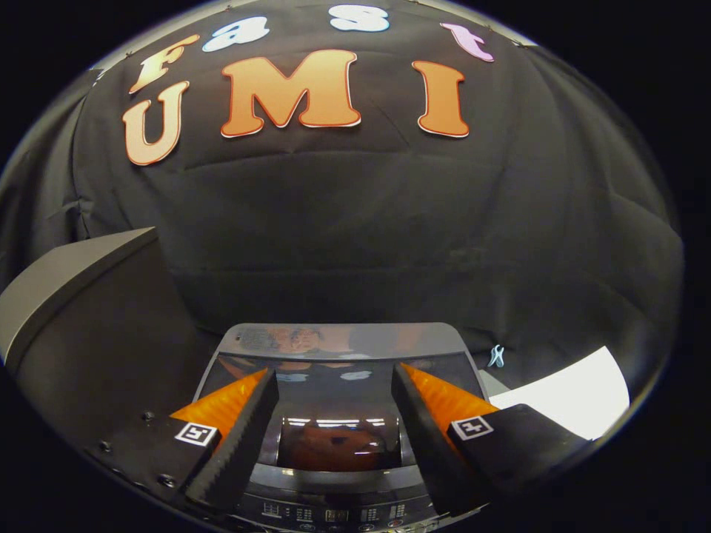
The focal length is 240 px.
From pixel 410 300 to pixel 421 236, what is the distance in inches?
10.12

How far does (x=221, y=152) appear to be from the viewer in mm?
497

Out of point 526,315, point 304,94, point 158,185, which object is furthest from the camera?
point 526,315

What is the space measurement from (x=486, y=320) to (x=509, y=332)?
22.7 cm

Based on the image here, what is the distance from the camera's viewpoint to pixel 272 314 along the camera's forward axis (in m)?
0.772

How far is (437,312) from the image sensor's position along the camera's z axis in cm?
83.7

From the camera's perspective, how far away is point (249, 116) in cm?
45.4

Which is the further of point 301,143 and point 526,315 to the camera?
point 526,315

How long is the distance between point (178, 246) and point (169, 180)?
253 mm

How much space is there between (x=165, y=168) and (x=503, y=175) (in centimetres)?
105.1

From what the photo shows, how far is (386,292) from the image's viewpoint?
0.764m

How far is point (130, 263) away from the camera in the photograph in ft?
0.618

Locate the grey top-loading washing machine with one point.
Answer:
(337, 503)

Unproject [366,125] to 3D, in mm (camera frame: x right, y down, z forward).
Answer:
(39, -413, 507)

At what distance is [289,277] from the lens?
0.705 m

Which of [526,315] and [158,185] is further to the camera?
[526,315]

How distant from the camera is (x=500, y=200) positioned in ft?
2.086

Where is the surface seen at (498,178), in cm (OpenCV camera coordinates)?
(45.5, -31.6, 59.8)
